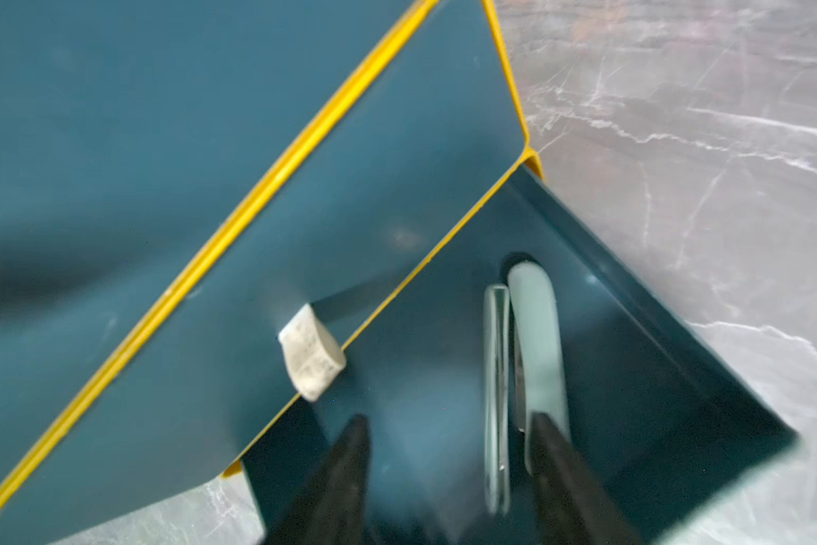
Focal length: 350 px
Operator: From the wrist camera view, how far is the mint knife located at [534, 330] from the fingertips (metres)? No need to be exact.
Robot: 0.09 m
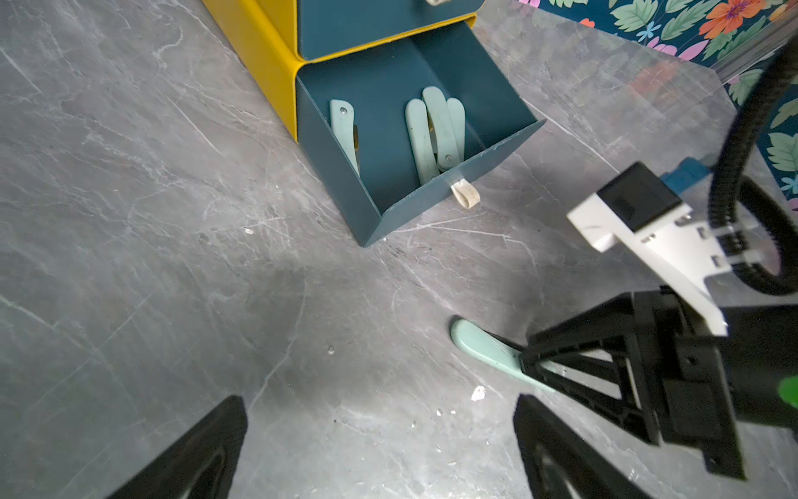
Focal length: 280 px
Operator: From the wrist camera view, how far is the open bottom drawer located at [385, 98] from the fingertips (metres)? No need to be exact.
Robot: 0.27 m
